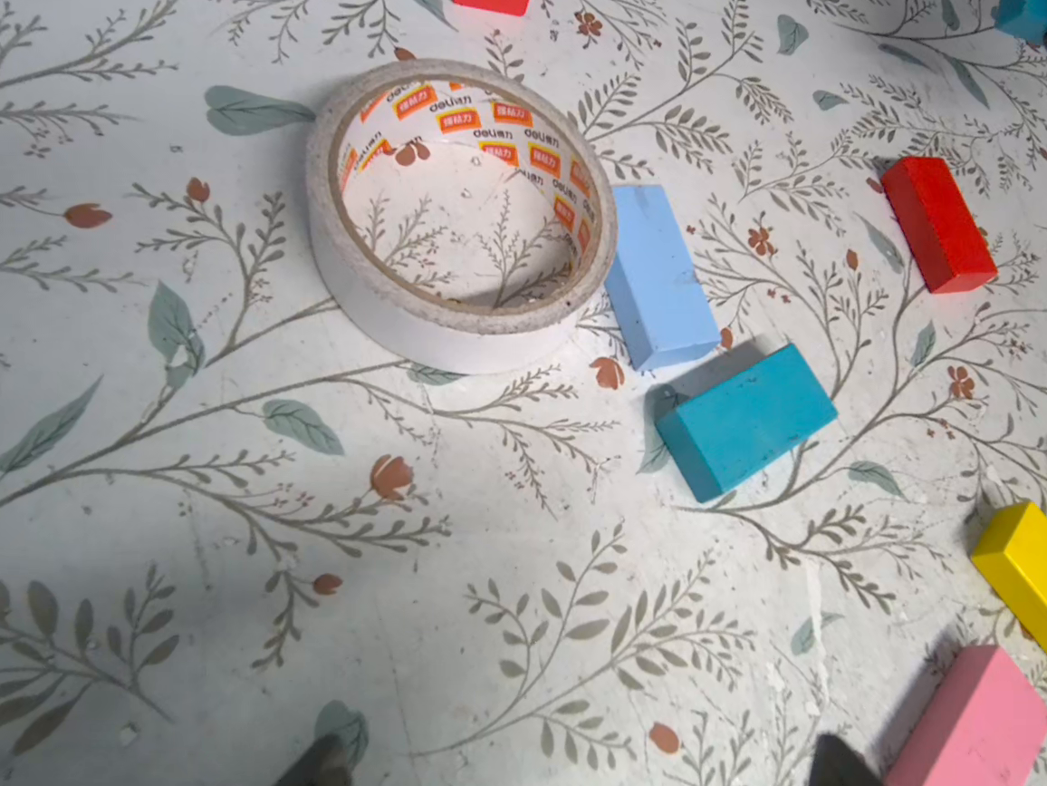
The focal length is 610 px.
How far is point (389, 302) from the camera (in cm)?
16.0
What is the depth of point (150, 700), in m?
0.135
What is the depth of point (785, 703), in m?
0.187
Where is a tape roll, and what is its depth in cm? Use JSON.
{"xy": [461, 218], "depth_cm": 20.6}
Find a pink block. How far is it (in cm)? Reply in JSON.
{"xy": [972, 748], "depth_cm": 18.7}
